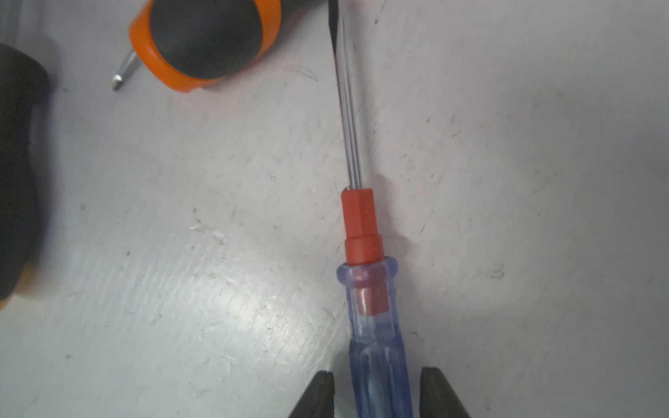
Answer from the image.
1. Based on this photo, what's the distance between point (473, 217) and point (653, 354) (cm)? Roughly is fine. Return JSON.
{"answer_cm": 8}
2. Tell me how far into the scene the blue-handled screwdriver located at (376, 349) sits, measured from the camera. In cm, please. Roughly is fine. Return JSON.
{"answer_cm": 8}
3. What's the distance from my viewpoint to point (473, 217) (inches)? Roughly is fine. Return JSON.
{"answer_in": 4}
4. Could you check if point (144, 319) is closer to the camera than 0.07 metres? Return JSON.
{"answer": false}
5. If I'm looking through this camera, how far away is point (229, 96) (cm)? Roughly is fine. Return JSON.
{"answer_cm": 10}
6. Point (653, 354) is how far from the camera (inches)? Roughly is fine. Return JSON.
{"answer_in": 3}
